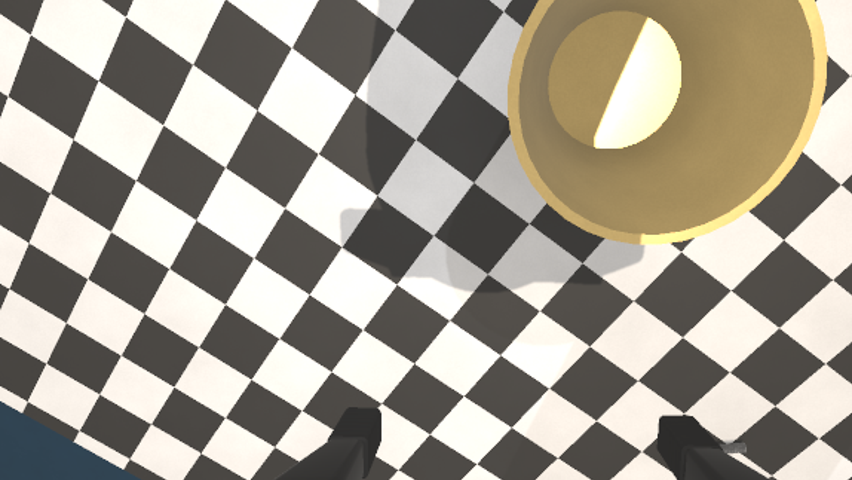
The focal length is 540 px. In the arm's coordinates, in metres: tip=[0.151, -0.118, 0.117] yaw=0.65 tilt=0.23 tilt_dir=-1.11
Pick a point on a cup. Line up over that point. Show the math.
Cup: at (667, 80)
Spot straight below the gripper: (516, 262)
Gap right in the image ≈ 0.054 m
Gap up in the image ≈ 0.077 m
Image right, in the arm's axes = (cos(yaw), sin(yaw)) = (cos(0.65), sin(0.65)) = (0.796, 0.605)
Image up, in the arm's axes = (-sin(yaw), cos(yaw)) = (-0.605, 0.796)
Move = gap right × image right + gap up × image up = 0.054 × (0.796, 0.605) + 0.077 × (-0.605, 0.796) = (-0.004, 0.094) m
Target = tip + move = (0.151, -0.118) + (-0.004, 0.094) = (0.147, -0.024) m
Length of the move = √((-0.004)² + 0.094²) = 0.094 m
Lined up before the move (within 0.02 m)? 0.094 ≥ 0.02, so no
